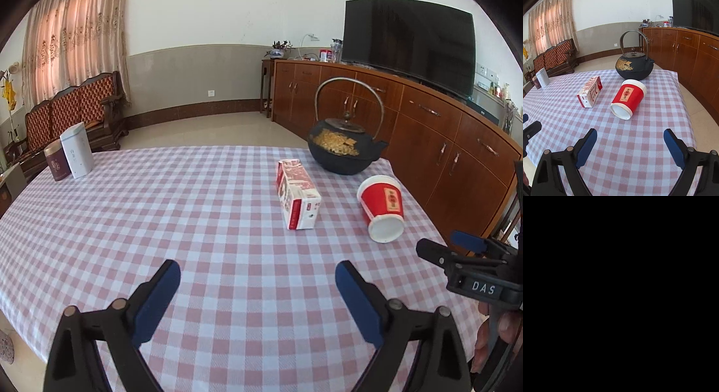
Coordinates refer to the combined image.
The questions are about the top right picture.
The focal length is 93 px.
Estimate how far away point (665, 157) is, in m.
0.15
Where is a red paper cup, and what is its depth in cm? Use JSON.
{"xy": [628, 99], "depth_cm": 19.5}
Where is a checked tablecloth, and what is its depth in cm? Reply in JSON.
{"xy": [629, 143], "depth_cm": 17.6}
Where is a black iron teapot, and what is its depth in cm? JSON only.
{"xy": [634, 66], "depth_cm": 28.6}
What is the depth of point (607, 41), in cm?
204.8
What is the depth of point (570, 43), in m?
1.64
